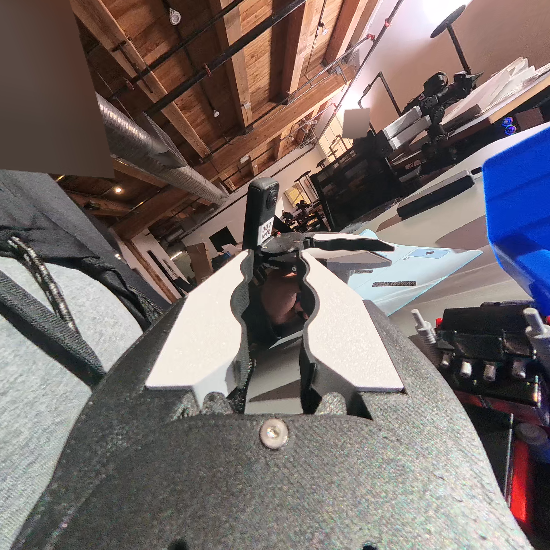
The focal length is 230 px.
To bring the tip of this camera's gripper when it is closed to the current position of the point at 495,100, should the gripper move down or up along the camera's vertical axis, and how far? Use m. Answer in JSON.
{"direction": "up", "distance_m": 0.826}

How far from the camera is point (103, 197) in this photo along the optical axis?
15.746 feet

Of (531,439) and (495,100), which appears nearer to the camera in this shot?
(531,439)

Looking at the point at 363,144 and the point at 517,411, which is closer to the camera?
the point at 517,411

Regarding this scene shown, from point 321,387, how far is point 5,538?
0.523 ft

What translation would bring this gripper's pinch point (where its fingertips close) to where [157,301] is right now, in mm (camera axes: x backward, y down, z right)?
(-140, 48, -148)

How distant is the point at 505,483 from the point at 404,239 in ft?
1.220

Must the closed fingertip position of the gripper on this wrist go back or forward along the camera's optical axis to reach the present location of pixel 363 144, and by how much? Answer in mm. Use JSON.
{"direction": "forward", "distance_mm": 1177}

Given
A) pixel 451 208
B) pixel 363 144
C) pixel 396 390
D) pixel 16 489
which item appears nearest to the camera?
pixel 396 390

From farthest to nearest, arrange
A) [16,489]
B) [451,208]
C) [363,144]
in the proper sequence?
[363,144] > [451,208] > [16,489]

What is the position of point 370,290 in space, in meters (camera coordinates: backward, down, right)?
(-0.311, 0.020, 0.128)

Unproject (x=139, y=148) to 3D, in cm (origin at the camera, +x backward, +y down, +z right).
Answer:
(-264.5, -145.0, -155.2)

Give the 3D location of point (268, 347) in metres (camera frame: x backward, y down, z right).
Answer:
(-0.342, 0.107, -0.009)

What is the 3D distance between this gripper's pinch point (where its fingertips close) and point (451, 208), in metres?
0.386

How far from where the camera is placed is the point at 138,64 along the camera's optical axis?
2.523m

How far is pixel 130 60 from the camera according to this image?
7.796 ft

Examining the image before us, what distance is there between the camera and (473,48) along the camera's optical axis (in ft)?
10.441

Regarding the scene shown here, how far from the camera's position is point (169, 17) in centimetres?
258.4

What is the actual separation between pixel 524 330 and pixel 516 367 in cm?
1.9

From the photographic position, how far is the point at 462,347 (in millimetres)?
104

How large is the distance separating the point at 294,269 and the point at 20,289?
223mm

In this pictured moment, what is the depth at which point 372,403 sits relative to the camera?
6.1 centimetres

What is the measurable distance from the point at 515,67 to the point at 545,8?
287.4 cm

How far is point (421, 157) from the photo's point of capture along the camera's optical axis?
4.020ft

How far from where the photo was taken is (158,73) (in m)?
3.104

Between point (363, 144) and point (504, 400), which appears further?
point (363, 144)

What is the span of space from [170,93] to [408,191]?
3.073 metres
